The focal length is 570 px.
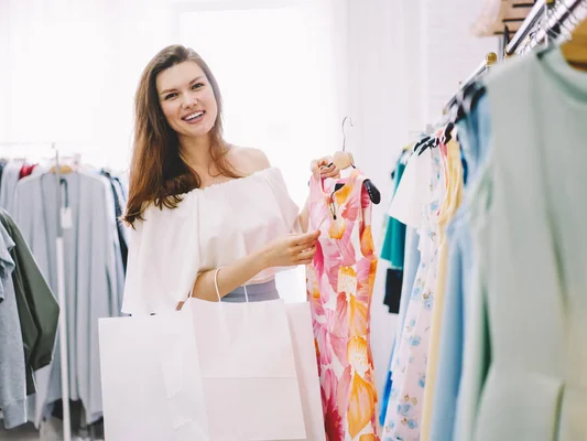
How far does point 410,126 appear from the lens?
2865 millimetres

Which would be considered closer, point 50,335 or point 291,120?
point 50,335

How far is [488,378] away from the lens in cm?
59

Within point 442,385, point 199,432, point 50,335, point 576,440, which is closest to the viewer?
point 576,440

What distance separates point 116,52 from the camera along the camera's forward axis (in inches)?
122

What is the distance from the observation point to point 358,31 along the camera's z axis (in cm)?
299

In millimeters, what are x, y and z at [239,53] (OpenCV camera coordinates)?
(-297, -919, 3117)

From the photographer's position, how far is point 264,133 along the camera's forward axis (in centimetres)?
309

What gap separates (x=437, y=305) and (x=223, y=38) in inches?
106

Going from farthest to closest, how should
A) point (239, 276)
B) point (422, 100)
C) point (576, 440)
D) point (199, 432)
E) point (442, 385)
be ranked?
point (422, 100) → point (239, 276) → point (199, 432) → point (442, 385) → point (576, 440)

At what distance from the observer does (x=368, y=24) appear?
2987mm

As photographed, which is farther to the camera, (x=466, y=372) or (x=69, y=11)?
(x=69, y=11)

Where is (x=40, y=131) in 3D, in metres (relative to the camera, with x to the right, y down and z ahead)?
(-1.41, -0.49, 3.14)

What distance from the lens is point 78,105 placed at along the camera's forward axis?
3131 mm

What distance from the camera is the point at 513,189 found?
0.58 m

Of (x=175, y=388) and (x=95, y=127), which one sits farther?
(x=95, y=127)

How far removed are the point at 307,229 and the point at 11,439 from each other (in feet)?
6.47

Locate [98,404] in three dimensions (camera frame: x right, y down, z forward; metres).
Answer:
(-0.86, 0.81, 2.50)

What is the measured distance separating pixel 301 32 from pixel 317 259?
2031 millimetres

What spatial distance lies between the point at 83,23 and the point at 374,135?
1713 millimetres

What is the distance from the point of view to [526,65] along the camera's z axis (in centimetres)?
57

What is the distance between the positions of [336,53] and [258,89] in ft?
1.54

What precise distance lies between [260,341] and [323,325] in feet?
0.65
